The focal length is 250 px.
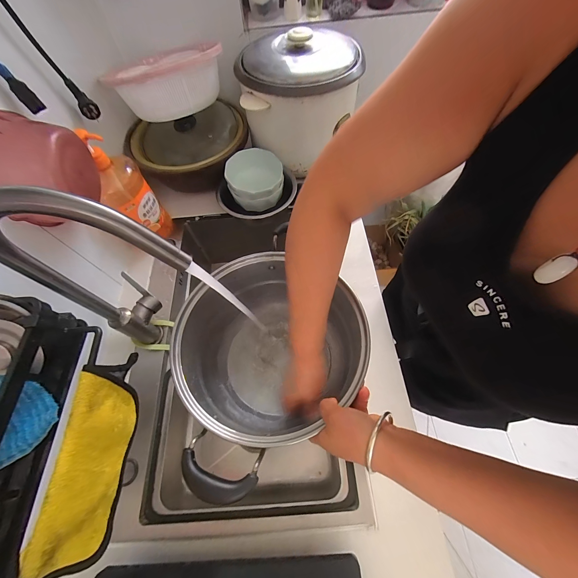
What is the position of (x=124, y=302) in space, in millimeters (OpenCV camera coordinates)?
(-391, 33, 603)

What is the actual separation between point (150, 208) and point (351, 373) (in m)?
0.570

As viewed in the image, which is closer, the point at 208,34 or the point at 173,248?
the point at 173,248

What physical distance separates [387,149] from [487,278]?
5.99 inches

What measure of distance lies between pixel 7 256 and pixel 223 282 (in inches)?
10.40

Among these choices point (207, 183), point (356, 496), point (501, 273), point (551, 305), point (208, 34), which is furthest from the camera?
point (208, 34)

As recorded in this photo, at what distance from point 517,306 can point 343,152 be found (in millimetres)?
214

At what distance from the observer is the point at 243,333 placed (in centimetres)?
53.9

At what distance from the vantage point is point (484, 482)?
0.232 m

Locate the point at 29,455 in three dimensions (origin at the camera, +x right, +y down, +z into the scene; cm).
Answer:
(-27.4, 17.6, 26.8)

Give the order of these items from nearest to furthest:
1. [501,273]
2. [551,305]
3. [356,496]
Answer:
[551,305]
[501,273]
[356,496]

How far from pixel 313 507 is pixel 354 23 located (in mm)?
1096

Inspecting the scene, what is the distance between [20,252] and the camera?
284 millimetres

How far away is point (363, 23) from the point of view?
676 mm

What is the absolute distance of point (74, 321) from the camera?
1.125 feet

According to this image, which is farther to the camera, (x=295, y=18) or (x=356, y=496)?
(x=295, y=18)

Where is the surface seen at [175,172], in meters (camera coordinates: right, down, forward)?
(-0.277, -0.284, 0.617)

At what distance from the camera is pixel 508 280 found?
22.1 cm

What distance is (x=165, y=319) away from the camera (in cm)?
56.4

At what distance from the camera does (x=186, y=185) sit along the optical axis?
670 millimetres

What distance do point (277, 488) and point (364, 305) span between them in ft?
1.315

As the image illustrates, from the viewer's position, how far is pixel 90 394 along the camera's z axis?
0.938 feet

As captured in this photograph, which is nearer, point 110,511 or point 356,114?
point 356,114
